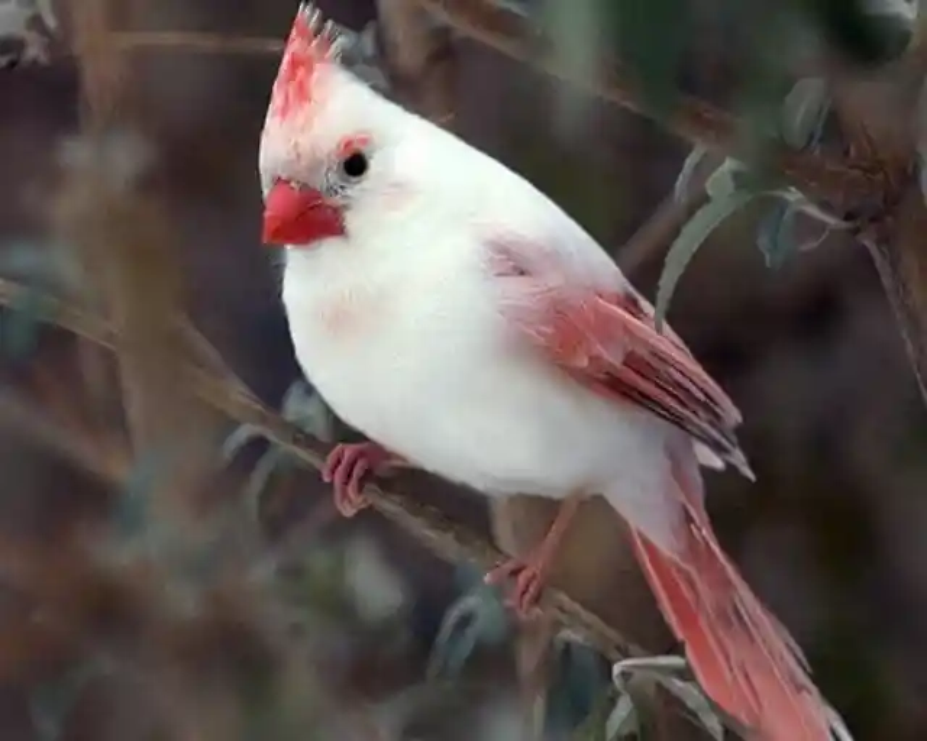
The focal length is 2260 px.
distance from the green leaf at (693, 245) to the surface at (609, 581)? Reply in plain English. Answer: About 14.0 centimeters.
Give me the direct distance from the surface at (736, 178) to the surface at (145, 403). Reply in plain English. Answer: approx 19.3 centimeters
What depth would a depth sensor at the camera report for the green leaf at (693, 245)? Reply in plain English. Answer: It's about 52.2 centimeters away.
How do the surface at (736, 178) and the surface at (609, 581) compare, which is closer to the camera? Reply in plain English. Answer: The surface at (736, 178) is nearer.
What's the range from the camera to the surface at (672, 542)? Reply in plain English. Answer: I'd estimate 58.5 centimeters.
From the camera, how far is the surface at (145, 403)? Reply in plain English. Answer: The camera is 62.5 centimeters from the surface at (145, 403).
